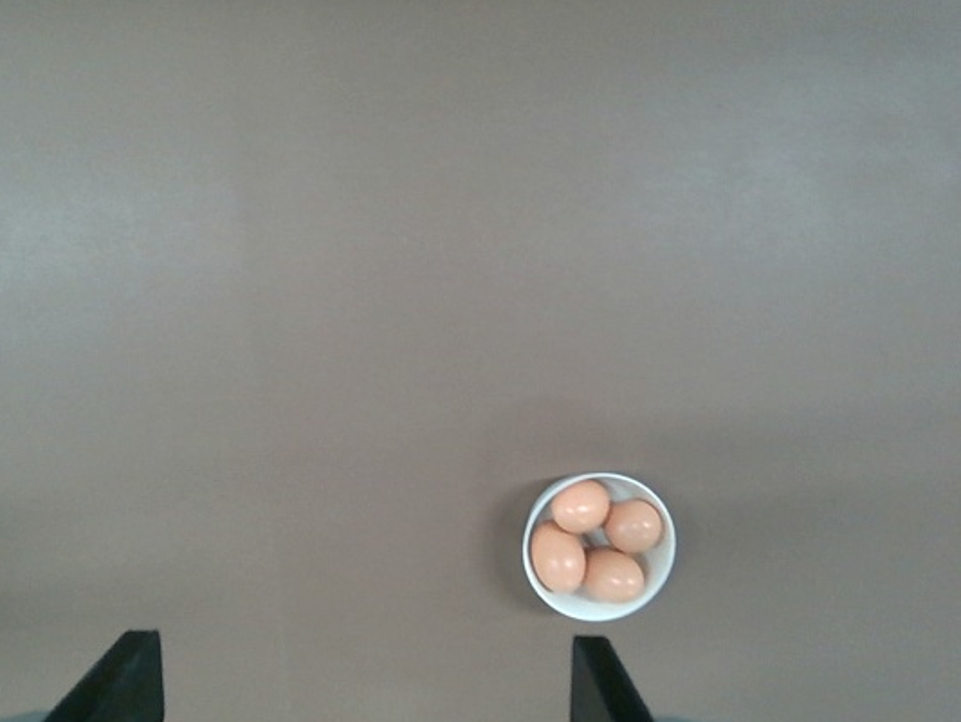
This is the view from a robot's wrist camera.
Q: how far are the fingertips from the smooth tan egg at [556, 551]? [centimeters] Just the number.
39.7
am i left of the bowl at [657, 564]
yes
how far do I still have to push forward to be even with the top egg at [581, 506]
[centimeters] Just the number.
36.0
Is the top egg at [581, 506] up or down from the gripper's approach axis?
down
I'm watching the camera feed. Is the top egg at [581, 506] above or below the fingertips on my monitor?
above
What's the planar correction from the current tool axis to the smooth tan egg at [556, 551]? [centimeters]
right: 12.0 / down: 10.3
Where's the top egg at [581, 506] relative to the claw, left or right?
right
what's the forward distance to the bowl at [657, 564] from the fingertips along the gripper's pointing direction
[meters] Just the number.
0.368
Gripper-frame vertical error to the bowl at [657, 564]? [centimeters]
down: 11.5
